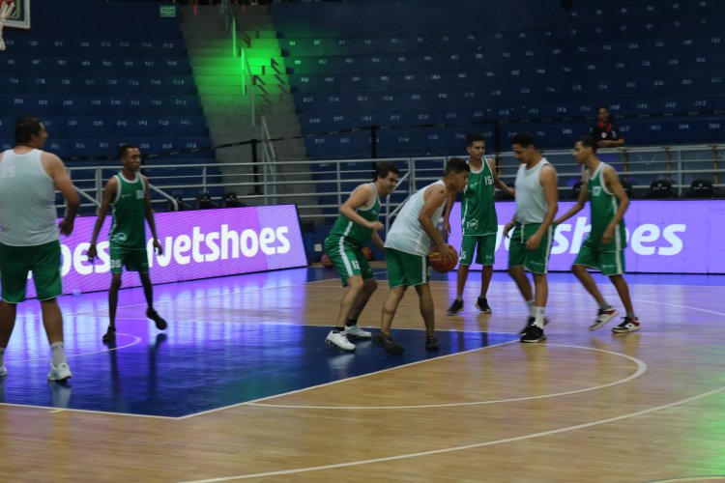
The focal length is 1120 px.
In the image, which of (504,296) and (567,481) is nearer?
(567,481)

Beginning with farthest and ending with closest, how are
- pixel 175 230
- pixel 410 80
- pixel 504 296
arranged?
pixel 410 80 → pixel 175 230 → pixel 504 296

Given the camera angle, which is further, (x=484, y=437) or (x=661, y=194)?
(x=661, y=194)

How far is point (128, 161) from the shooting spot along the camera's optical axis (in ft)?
36.7

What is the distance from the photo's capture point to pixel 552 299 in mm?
13500

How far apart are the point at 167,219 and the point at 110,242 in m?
5.59

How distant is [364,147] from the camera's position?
82.1ft

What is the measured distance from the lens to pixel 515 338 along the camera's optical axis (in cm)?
1045

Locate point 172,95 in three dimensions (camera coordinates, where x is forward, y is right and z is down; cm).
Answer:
(2630, -444, -343)

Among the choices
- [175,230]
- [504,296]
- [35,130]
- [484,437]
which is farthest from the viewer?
[175,230]

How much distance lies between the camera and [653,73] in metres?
23.8

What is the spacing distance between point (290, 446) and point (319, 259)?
14.3 m

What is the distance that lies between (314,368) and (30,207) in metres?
2.55

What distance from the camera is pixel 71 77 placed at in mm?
25703

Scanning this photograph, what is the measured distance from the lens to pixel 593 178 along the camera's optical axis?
10.7 m

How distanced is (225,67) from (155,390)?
65.3ft

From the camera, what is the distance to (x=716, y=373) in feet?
27.6

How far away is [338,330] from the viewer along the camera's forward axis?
999cm

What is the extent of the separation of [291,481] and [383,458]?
645 millimetres

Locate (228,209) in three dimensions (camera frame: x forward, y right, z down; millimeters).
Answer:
(18109, -2157, -522)

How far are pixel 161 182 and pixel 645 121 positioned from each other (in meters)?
10.1

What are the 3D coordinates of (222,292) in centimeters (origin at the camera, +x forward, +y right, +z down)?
(1545, -192, 70)

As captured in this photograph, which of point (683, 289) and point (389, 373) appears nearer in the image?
point (389, 373)
